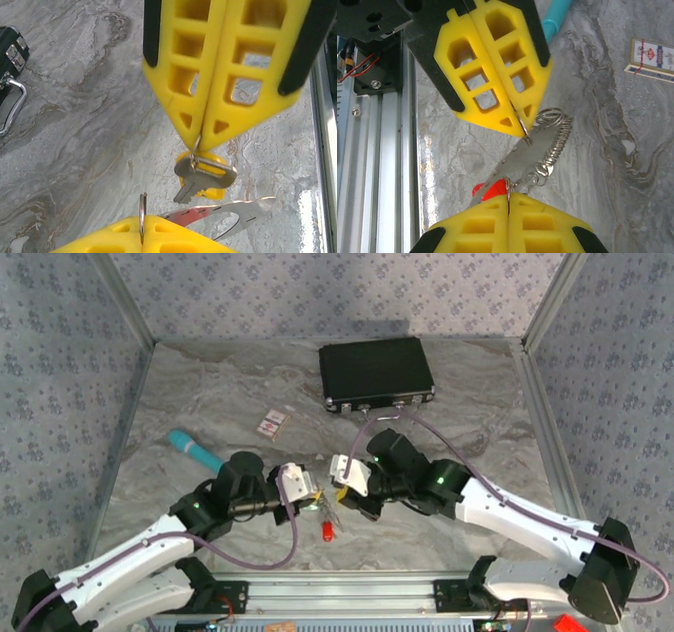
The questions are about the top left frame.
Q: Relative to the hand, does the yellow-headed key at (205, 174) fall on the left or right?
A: right
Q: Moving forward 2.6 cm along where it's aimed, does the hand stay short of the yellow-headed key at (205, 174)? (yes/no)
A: no
